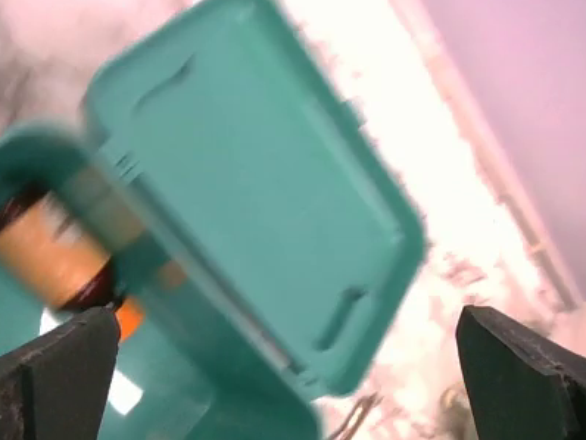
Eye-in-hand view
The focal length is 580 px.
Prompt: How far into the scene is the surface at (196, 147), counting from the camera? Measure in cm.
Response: 32.3 centimeters

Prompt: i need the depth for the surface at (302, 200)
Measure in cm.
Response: 36.5 centimeters

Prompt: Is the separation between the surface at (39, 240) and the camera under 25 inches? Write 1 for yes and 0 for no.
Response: 1

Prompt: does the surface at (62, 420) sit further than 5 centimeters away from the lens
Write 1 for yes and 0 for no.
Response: 1

